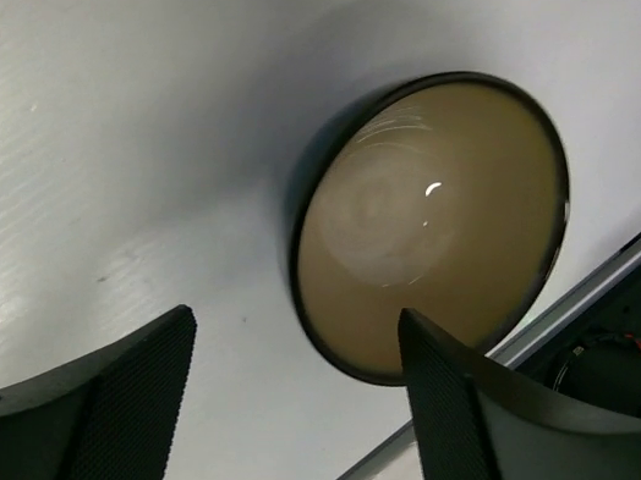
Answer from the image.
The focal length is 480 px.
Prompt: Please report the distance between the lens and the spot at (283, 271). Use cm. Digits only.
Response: 23.3

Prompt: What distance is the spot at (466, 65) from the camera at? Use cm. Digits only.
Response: 23.4

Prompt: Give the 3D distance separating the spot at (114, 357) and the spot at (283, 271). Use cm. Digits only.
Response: 13.9

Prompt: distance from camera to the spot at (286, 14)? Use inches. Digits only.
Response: 7.6

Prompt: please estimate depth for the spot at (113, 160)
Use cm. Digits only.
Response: 18.6

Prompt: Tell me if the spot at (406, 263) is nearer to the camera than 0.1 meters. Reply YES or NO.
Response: NO

